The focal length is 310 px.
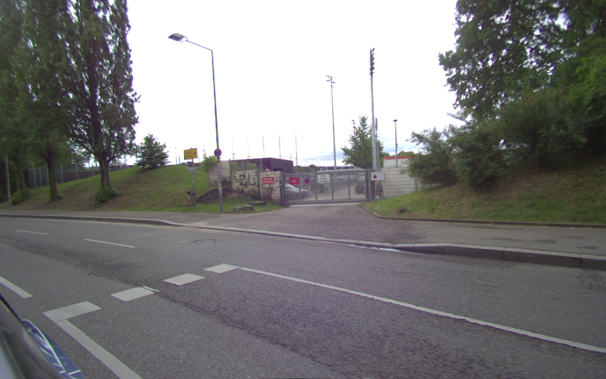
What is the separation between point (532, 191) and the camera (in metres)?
9.32

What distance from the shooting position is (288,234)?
9.30m

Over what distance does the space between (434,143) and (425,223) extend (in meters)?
4.57

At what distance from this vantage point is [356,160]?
6840 centimetres

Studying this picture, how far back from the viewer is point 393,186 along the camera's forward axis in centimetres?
1804

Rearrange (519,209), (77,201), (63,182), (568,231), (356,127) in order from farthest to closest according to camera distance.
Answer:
(356,127) > (63,182) > (77,201) > (519,209) > (568,231)

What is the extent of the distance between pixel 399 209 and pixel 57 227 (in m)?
13.7

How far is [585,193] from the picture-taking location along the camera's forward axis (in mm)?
8452

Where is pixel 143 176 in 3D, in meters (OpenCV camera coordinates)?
(-13.86, -1.05, 28.26)

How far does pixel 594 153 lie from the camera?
32.6 feet

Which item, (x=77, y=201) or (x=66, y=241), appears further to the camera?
(x=77, y=201)

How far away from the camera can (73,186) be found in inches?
1331

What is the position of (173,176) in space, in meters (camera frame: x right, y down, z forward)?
(-10.52, -0.99, 26.57)

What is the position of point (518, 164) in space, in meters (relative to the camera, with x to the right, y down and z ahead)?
(7.91, -0.85, 11.31)

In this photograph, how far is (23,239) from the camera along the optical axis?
9651 millimetres

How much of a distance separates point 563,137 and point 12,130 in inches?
1528

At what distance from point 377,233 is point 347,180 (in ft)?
34.7

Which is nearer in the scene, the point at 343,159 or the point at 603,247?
the point at 603,247

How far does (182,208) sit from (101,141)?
9.90 metres

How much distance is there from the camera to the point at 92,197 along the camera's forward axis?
2761cm

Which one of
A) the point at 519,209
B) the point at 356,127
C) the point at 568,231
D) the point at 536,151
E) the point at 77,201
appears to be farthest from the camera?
the point at 356,127

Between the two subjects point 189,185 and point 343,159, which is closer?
point 189,185

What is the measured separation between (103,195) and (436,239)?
25743 mm
